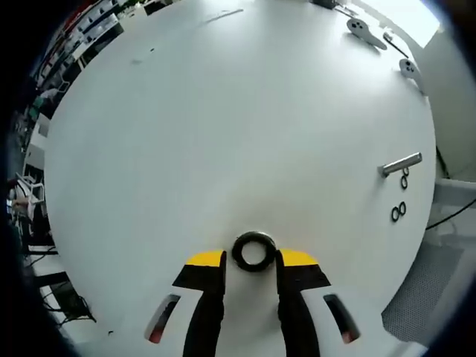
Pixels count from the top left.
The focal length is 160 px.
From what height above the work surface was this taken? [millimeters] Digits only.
130
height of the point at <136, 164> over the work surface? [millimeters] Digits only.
0
